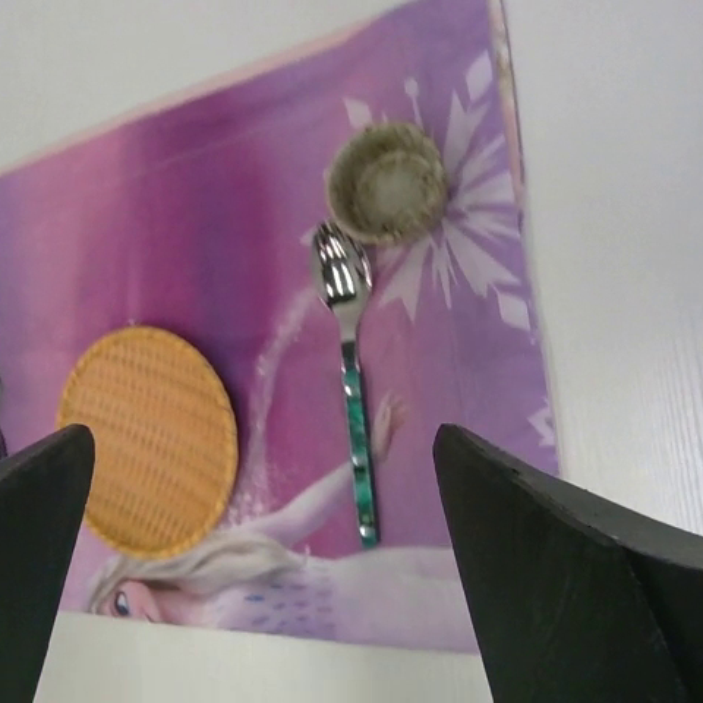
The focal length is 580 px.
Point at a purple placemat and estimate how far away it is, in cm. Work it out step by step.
Position in the image: (170, 220)
Edge pixels: (203, 96), (268, 631)
Size in pixels = √((268 - 203)² + (631 - 96)²) = 539 px
Real size ≈ 40.3 cm
Depth = focal length · real size / size in pixels = 580 · 40.3 / 539 = 43.4 cm
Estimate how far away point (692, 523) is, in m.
0.295
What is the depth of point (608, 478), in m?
0.313
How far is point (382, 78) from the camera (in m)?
0.380
